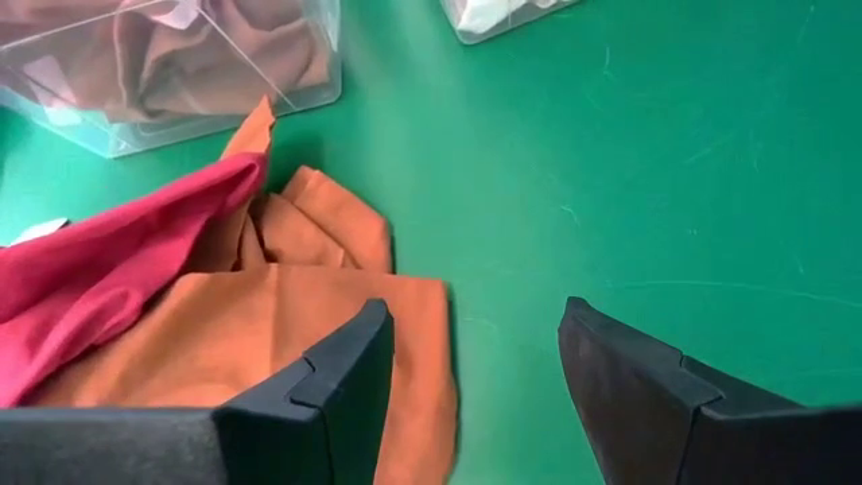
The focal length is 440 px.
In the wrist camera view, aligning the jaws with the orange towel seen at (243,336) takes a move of 99 mm to the left and 52 mm down.
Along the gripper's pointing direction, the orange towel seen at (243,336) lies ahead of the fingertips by 79 mm.
